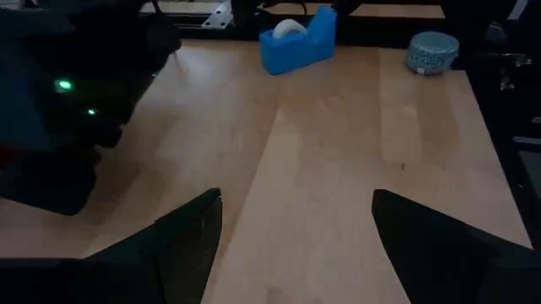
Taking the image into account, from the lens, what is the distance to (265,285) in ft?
0.724

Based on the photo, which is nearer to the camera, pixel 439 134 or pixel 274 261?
pixel 274 261

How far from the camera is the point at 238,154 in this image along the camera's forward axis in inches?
12.57

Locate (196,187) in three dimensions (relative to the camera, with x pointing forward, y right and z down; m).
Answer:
(0.291, -0.081, 0.036)

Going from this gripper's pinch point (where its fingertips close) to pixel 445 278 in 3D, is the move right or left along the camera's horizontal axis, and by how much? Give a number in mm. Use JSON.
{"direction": "right", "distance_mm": 34}

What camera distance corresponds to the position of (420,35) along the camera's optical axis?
1.290 ft

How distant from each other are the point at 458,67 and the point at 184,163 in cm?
41.1

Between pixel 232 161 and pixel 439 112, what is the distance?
263mm

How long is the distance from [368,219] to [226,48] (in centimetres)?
39.4

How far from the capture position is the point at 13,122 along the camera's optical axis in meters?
0.160

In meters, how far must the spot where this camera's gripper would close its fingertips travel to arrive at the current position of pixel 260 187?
0.178

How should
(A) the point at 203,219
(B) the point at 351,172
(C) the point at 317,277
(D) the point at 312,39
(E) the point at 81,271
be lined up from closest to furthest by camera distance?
(E) the point at 81,271
(A) the point at 203,219
(C) the point at 317,277
(B) the point at 351,172
(D) the point at 312,39

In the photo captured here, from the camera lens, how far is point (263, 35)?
404mm

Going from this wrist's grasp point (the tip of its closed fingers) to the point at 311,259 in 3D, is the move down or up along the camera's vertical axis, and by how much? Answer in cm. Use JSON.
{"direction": "down", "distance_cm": 7.0}

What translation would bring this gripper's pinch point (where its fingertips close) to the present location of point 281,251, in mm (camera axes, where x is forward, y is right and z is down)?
(129, -2, 66)

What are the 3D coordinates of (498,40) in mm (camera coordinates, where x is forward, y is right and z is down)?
(403, 337, -171)

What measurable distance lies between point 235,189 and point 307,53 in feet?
0.828

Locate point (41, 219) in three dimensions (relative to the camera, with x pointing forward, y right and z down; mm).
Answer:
(279, -238, 68)

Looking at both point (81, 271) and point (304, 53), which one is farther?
point (304, 53)

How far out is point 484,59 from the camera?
0.412 meters

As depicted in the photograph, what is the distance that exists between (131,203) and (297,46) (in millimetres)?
308

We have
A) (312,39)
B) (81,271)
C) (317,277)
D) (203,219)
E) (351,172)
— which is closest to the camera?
(81,271)

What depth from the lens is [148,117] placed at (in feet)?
1.244

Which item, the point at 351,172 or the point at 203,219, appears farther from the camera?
the point at 351,172

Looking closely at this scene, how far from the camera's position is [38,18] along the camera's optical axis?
16.2 centimetres

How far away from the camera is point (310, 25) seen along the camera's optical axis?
16.44 inches

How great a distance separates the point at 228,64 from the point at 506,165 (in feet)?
1.304
